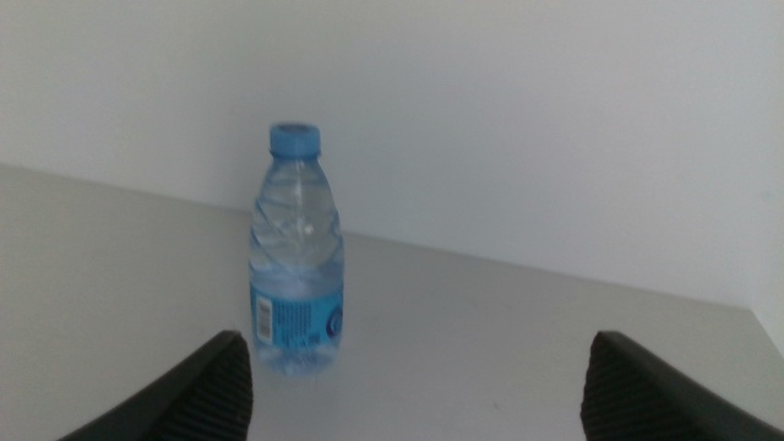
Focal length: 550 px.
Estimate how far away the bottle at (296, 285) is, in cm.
37.5
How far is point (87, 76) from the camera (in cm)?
61.5
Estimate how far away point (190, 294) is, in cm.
46.9
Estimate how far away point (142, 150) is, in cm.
63.5
